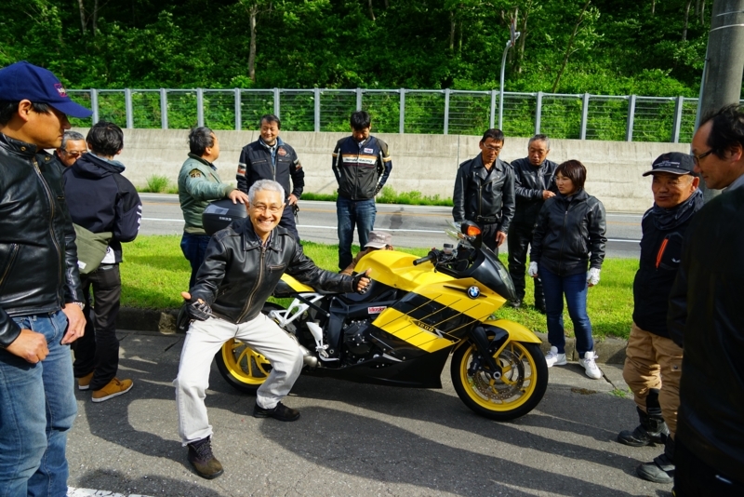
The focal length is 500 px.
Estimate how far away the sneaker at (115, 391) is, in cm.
331.9
